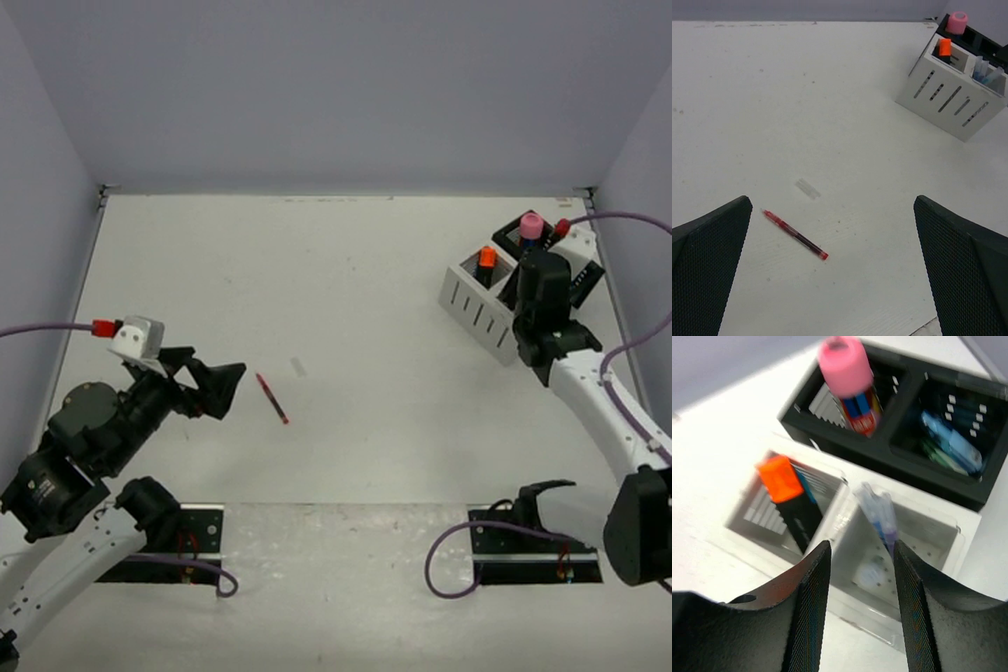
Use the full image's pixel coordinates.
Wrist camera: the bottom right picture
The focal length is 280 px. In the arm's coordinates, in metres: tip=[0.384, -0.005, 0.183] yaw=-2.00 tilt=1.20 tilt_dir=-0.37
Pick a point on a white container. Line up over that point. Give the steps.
White container: at (845, 601)
Where the gripper would land: (888, 571)
Gap right in the picture ≈ -0.021 m
Gap up in the picture ≈ -0.032 m
Picture right, in the arm's axes = (cos(yaw), sin(yaw)) = (cos(-2.00), sin(-2.00)) = (-0.416, -0.909)
Picture up, in the arm's axes = (-sin(yaw), cos(yaw)) = (0.909, -0.416)
Move = gap right · picture right + gap up · picture up = -0.021 · (-0.416, -0.909) + (-0.032) · (0.909, -0.416) = (-0.020, 0.032) m
Target = tip + move = (0.384, -0.005) + (-0.020, 0.032) = (0.364, 0.027) m
Distance to move = √((-0.020)² + 0.032²) = 0.038 m
Lined up to begin with (within 0.02 m)? 0.038 ≥ 0.02, so no
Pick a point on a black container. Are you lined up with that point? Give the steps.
Black container: at (950, 486)
Where the gripper would land: (888, 571)
Gap right in the picture ≈ 0.057 m
Gap up in the picture ≈ 0.049 m
Picture right, in the arm's axes = (cos(yaw), sin(yaw)) = (cos(-2.00), sin(-2.00)) = (-0.416, -0.909)
Picture up, in the arm's axes = (-sin(yaw), cos(yaw)) = (0.909, -0.416)
Move = gap right · picture right + gap up · picture up = 0.057 · (-0.416, -0.909) + 0.049 · (0.909, -0.416) = (0.021, -0.072) m
Target = tip + move = (0.384, -0.005) + (0.021, -0.072) = (0.405, -0.077) m
Distance to move = √(0.021² + (-0.072)²) = 0.075 m
Lined up (within 0.02 m)? 0.075 ≥ 0.02, so no
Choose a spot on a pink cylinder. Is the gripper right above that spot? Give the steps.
Pink cylinder: at (843, 364)
Where the gripper would land: (888, 571)
Gap right in the picture ≈ -0.022 m
Gap up in the picture ≈ 0.156 m
Picture right, in the arm's axes = (cos(yaw), sin(yaw)) = (cos(-2.00), sin(-2.00)) = (-0.416, -0.909)
Picture up, in the arm's axes = (-sin(yaw), cos(yaw)) = (0.909, -0.416)
Move = gap right · picture right + gap up · picture up = -0.022 · (-0.416, -0.909) + 0.156 · (0.909, -0.416) = (0.151, -0.045) m
Target = tip + move = (0.384, -0.005) + (0.151, -0.045) = (0.535, -0.050) m
Distance to move = √(0.151² + (-0.045)²) = 0.158 m
Lined up (within 0.02 m)? 0.158 ≥ 0.02, so no
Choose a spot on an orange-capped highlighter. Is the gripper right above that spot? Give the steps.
Orange-capped highlighter: at (783, 479)
Where the gripper would land: (888, 571)
Gap right in the picture ≈ -0.074 m
Gap up in the picture ≈ 0.063 m
Picture right, in the arm's axes = (cos(yaw), sin(yaw)) = (cos(-2.00), sin(-2.00)) = (-0.416, -0.909)
Picture up, in the arm's axes = (-sin(yaw), cos(yaw)) = (0.909, -0.416)
Move = gap right · picture right + gap up · picture up = -0.074 · (-0.416, -0.909) + 0.063 · (0.909, -0.416) = (0.088, 0.041) m
Target = tip + move = (0.384, -0.005) + (0.088, 0.041) = (0.472, 0.036) m
Distance to move = √(0.088² + 0.041²) = 0.097 m
Lined up (within 0.02 m)? 0.097 ≥ 0.02, so no
